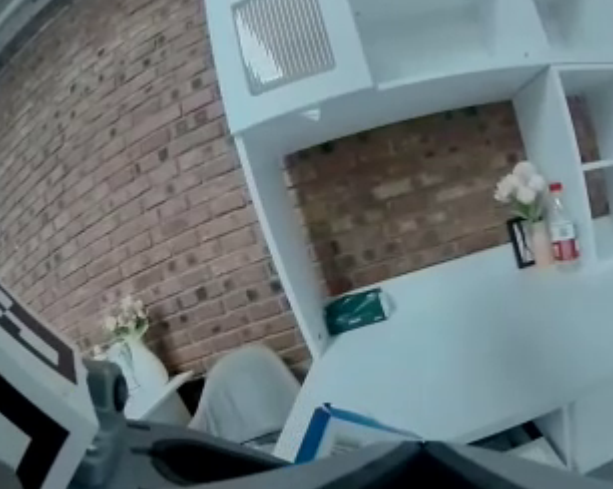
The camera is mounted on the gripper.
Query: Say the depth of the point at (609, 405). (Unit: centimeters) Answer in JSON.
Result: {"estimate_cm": 20.5}
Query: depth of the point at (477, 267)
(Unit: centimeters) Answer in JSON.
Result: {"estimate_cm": 76.8}
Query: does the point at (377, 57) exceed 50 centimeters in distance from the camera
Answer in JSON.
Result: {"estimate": true}
